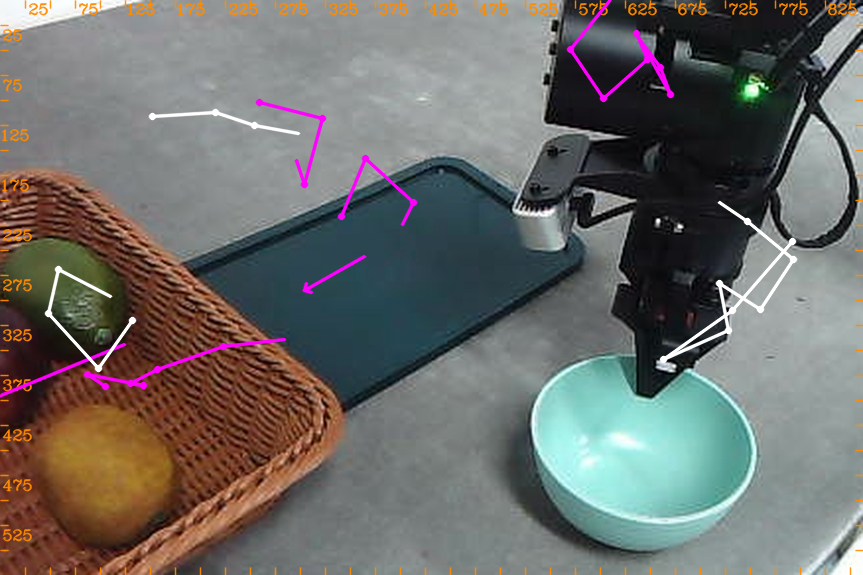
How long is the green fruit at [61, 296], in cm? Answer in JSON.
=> {"estimate_cm": 7.4}
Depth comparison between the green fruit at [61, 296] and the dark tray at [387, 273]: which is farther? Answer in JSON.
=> {"estimate": "dark tray"}
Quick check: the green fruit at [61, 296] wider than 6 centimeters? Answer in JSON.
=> {"estimate": false}
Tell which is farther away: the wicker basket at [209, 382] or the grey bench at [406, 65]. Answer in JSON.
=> {"estimate": "grey bench"}
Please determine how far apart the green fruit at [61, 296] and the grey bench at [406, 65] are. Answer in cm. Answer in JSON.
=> {"estimate_cm": 43.6}
